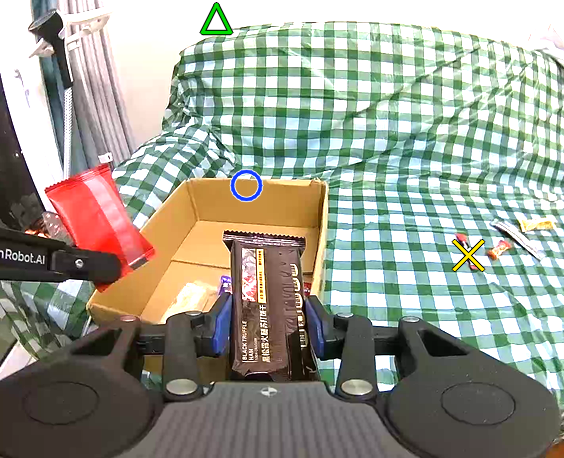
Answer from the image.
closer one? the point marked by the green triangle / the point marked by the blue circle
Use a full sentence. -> Depth-wise, of the point marked by the green triangle and the point marked by the blue circle, the nearer is the point marked by the blue circle.
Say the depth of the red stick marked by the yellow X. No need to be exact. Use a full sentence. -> Seen from the camera, the red stick marked by the yellow X lies at a depth of 50 centimeters.
